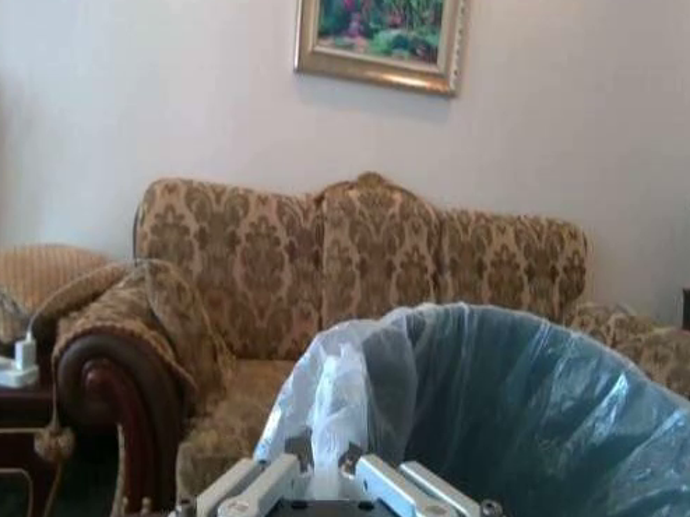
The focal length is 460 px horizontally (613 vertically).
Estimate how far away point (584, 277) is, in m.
2.136
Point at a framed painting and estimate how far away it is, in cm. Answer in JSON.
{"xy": [382, 20], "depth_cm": 212.6}
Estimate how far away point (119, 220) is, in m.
2.022
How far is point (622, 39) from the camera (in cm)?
237.6
